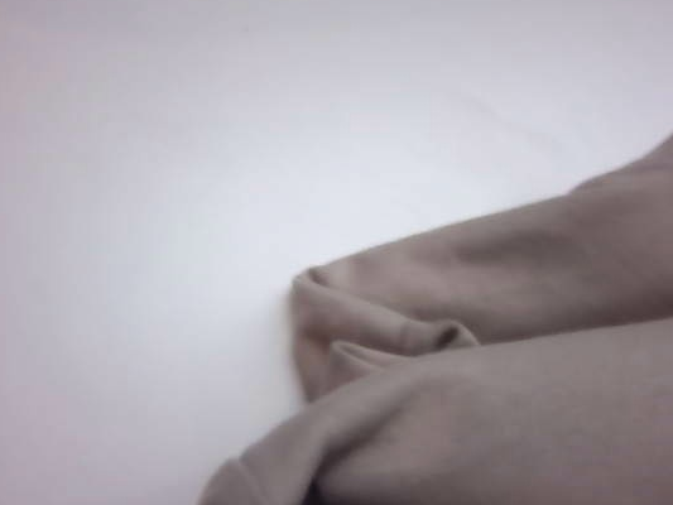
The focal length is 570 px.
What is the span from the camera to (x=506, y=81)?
0.251 meters

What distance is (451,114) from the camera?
0.784 feet

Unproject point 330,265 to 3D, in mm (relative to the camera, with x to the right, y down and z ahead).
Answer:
(-2, 5, 200)

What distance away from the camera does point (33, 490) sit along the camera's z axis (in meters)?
0.164

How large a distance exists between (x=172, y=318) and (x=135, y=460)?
0.146ft

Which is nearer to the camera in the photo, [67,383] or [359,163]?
[67,383]

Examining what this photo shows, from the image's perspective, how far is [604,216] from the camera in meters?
0.216

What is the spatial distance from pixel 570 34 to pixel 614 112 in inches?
1.71

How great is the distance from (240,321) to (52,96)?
110mm

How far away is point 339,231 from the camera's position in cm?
20.9

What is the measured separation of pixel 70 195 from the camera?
20.0 cm

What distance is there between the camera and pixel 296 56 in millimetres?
234

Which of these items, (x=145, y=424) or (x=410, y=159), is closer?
(x=145, y=424)

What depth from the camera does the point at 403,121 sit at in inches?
9.18

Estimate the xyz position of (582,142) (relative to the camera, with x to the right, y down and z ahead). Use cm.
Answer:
(10.5, -4.7, 24.6)

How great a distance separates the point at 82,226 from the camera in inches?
7.74

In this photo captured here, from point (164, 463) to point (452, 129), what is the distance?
0.539 feet

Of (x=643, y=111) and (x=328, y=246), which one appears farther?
(x=643, y=111)

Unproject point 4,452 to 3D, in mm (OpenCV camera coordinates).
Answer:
(-97, 58, 167)

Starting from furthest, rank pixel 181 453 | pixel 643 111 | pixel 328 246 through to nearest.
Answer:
pixel 643 111 > pixel 328 246 > pixel 181 453

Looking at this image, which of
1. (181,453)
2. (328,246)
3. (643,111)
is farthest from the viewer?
(643,111)
